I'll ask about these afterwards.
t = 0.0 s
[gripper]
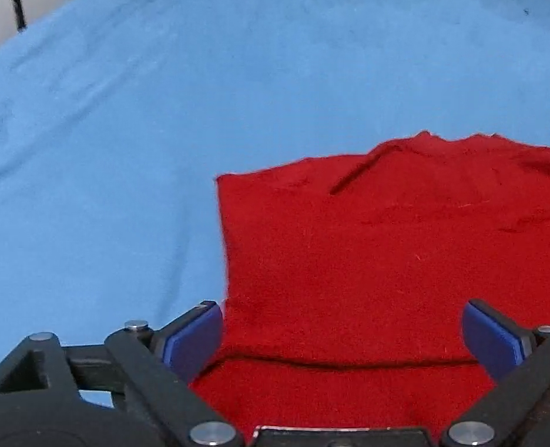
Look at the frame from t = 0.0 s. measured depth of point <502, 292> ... 10.0 inches
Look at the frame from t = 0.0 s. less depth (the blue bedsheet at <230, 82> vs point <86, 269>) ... point <86, 269>
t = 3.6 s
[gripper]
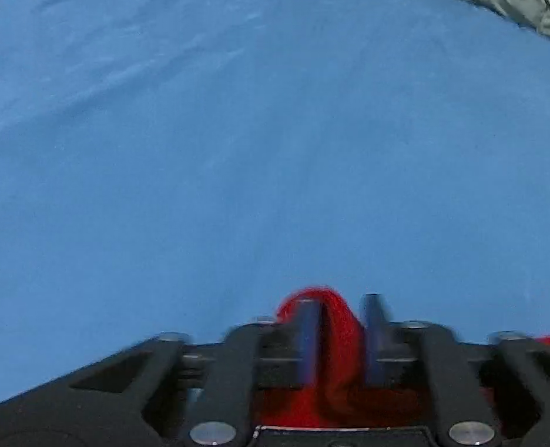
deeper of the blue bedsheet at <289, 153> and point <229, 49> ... point <229, 49>
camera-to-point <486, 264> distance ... 9.4 inches
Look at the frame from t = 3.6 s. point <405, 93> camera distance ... 14.7 inches
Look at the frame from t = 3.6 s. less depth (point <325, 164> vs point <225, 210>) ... point <225, 210>
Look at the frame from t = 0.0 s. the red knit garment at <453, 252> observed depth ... 11.1 inches
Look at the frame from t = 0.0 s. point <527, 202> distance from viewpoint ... 12.3 inches
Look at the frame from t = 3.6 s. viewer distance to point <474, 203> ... 10.9 inches
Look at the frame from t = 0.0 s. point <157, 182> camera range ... 13.8 inches
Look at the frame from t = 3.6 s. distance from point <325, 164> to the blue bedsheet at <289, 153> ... 1.0 inches
